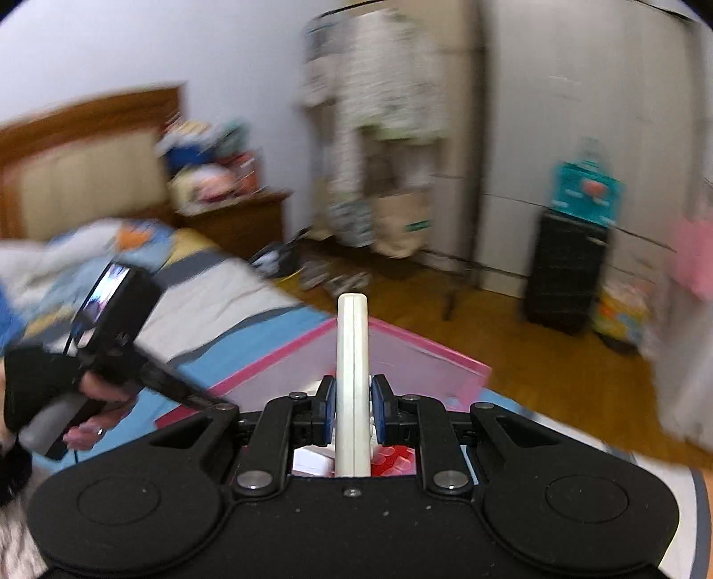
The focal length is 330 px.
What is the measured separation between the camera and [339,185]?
1315 mm

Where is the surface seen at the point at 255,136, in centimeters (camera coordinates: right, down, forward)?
(-47.7, -85.0, 142.8)

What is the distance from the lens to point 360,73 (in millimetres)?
1072

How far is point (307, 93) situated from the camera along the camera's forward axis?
4.782 feet

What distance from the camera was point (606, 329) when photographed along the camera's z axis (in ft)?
4.045

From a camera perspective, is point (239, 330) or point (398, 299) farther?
point (398, 299)

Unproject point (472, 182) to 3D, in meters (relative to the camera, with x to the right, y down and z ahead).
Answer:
(0.615, -0.646, 1.522)

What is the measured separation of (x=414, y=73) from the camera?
3.849ft

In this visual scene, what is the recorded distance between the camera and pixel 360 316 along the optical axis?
15.5 centimetres

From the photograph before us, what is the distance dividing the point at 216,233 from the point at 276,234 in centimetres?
27.9

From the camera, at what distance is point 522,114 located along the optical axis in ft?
3.747

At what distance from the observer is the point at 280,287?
1.204 metres

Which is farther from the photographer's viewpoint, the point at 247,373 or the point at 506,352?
the point at 506,352

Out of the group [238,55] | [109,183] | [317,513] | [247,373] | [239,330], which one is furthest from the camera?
[238,55]

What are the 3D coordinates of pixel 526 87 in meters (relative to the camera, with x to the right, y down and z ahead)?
(0.775, -0.986, 1.070)

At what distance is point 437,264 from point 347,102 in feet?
3.215

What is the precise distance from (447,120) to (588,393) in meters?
1.359

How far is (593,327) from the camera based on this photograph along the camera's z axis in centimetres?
128.6

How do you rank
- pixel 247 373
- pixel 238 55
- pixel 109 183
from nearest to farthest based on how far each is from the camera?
pixel 247 373
pixel 109 183
pixel 238 55

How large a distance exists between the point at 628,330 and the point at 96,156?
235.1 centimetres

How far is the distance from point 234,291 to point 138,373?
53.2cm

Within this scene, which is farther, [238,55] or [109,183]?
[238,55]

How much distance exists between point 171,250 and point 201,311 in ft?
1.275
